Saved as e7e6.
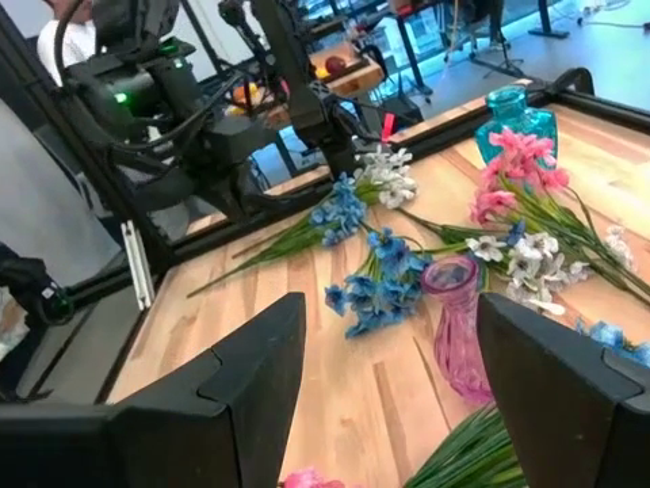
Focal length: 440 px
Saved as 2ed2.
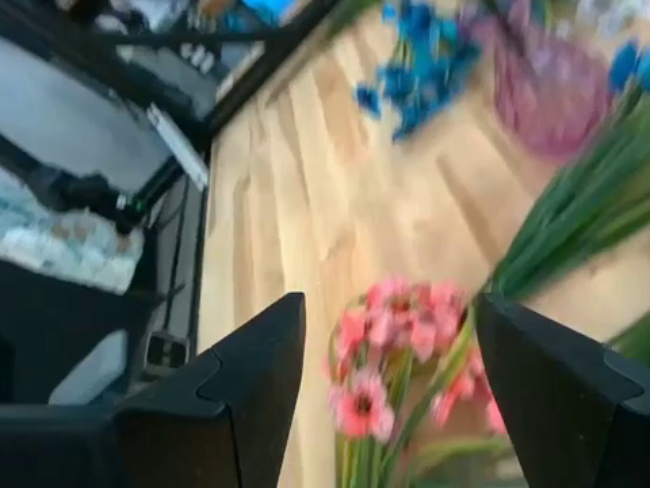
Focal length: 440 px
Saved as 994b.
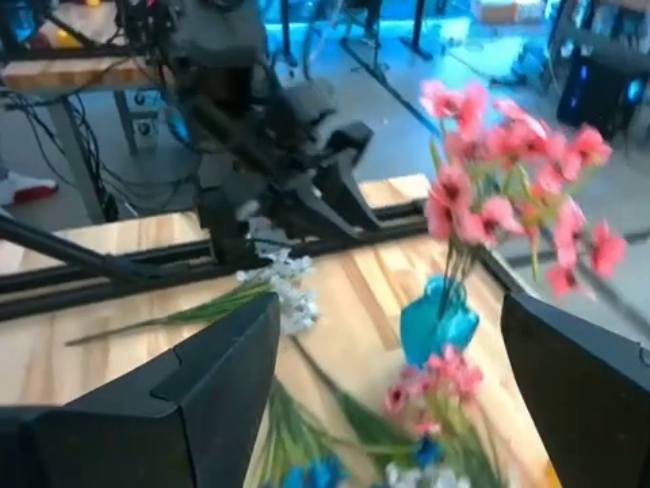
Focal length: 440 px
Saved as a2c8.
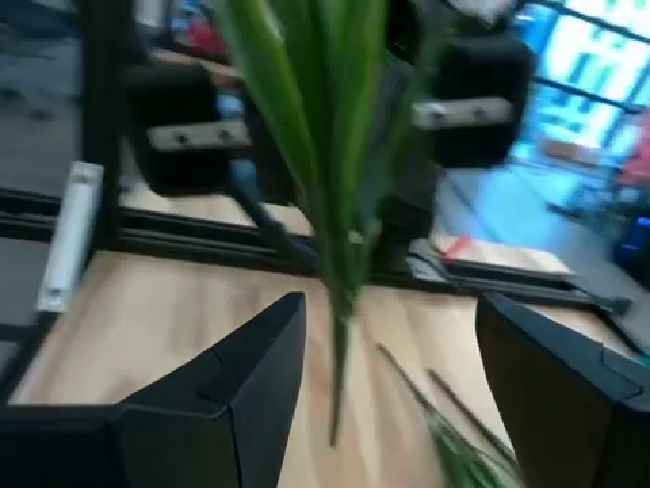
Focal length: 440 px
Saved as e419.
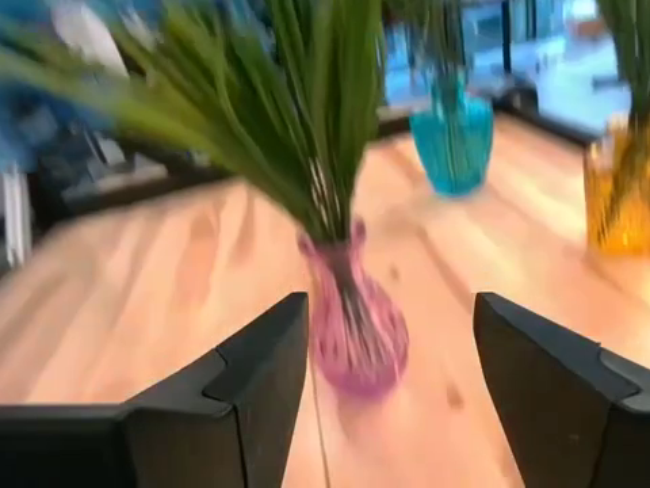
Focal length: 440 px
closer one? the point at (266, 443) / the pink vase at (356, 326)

point at (266, 443)

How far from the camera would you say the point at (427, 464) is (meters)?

0.230

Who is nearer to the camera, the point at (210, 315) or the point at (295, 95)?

point at (295, 95)

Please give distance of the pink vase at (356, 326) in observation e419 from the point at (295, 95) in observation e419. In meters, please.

0.127

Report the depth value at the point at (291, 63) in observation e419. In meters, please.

0.166

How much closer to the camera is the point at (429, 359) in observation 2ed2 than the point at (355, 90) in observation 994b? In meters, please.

3.345

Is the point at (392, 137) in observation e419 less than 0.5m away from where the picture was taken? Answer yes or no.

no

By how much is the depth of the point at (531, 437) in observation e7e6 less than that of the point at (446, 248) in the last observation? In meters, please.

0.319

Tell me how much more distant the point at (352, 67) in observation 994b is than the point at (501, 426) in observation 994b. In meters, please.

3.590

